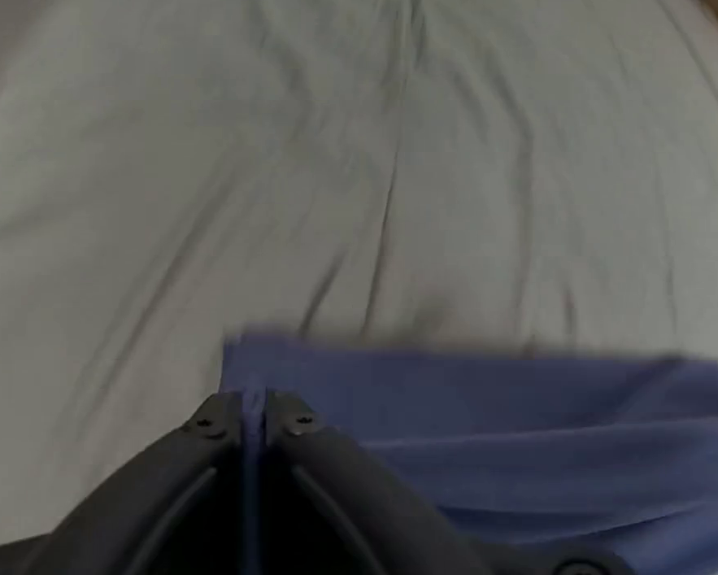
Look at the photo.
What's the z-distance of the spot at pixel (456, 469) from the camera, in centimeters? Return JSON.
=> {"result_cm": 20.9}
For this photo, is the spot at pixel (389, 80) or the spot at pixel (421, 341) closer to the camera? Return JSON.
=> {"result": "spot at pixel (421, 341)"}
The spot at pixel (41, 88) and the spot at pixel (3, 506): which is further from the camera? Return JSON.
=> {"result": "spot at pixel (41, 88)"}
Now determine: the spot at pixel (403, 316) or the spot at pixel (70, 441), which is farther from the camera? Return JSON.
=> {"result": "spot at pixel (403, 316)"}
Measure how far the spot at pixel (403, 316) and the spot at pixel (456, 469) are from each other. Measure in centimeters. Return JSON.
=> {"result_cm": 9.2}
